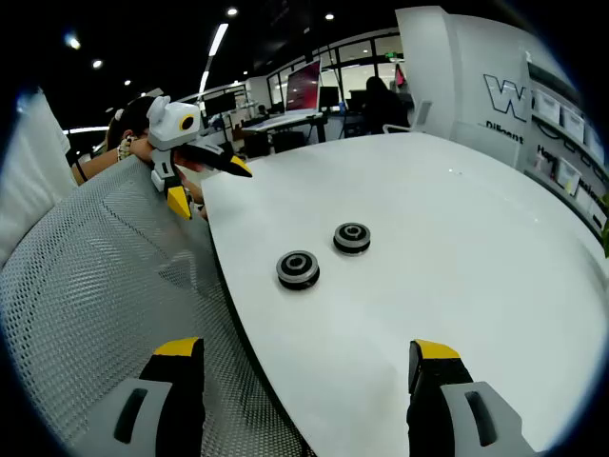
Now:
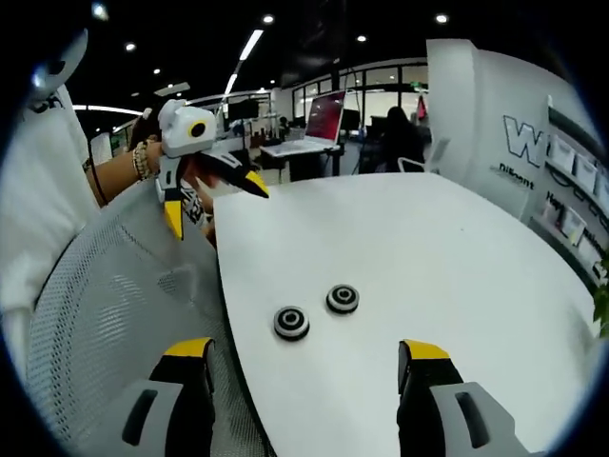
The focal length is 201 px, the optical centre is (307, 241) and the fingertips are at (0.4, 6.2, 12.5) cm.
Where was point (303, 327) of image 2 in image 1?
[311, 271]
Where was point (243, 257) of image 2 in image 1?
[236, 220]
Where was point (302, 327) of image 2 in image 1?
[310, 270]
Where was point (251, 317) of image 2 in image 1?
[251, 271]
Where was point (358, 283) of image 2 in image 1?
[365, 222]
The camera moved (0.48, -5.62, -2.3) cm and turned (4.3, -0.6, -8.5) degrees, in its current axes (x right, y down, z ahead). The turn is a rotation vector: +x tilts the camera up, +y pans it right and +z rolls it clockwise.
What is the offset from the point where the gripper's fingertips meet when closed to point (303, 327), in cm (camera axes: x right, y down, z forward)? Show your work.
Same point in image 1: (311, 271)
Lens distortion: too large to triangulate
Depth by eye ≈ 21.7 cm
Right of the camera ≈ -0.4 cm
Down from the camera ≈ 9.8 cm
Offset = (right, down, depth) - fingertips = (-0.4, 9.8, 21.7) - (0.4, 6.2, 12.5) = (-0.8, 3.6, 9.2) cm
Between the fingers? no
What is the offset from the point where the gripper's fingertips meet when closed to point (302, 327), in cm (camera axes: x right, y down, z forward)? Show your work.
Same point in image 1: (310, 270)
Lens distortion: too large to triangulate
Depth by eye ≈ 21.8 cm
Right of the camera ≈ -0.6 cm
Down from the camera ≈ 9.8 cm
Offset = (right, down, depth) - fingertips = (-0.6, 9.8, 21.8) - (0.4, 6.2, 12.5) = (-1.0, 3.6, 9.3) cm
Between the fingers? no
